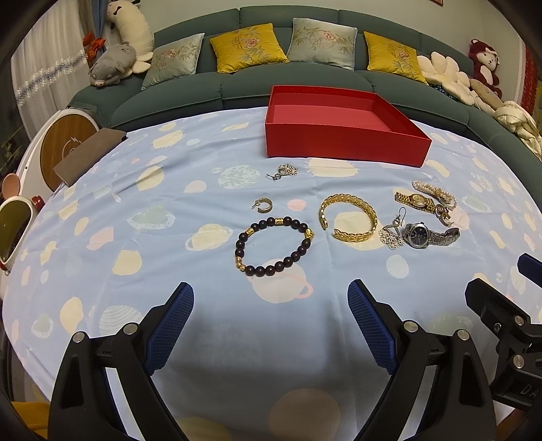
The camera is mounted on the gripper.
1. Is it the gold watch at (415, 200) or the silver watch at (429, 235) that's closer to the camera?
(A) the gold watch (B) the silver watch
B
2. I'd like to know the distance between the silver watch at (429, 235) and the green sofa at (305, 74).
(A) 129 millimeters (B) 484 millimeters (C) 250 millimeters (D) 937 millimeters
D
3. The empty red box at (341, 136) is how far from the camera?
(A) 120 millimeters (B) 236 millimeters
B
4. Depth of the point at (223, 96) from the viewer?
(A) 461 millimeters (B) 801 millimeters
B
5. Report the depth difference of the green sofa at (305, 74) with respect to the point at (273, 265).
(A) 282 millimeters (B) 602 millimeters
B
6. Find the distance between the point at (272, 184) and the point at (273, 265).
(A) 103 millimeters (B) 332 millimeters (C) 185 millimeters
A
